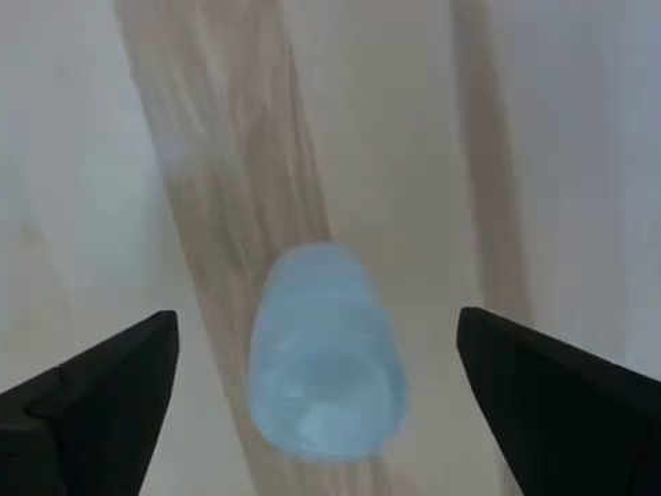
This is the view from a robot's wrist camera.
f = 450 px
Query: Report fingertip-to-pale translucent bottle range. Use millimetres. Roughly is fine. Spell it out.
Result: twenty-six millimetres
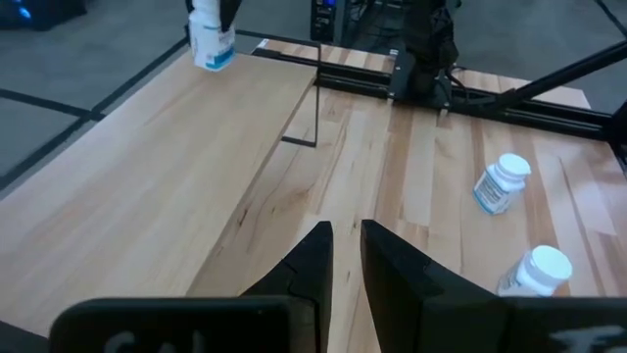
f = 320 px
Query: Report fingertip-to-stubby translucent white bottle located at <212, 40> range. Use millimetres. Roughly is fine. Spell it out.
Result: three hundred twenty-eight millimetres
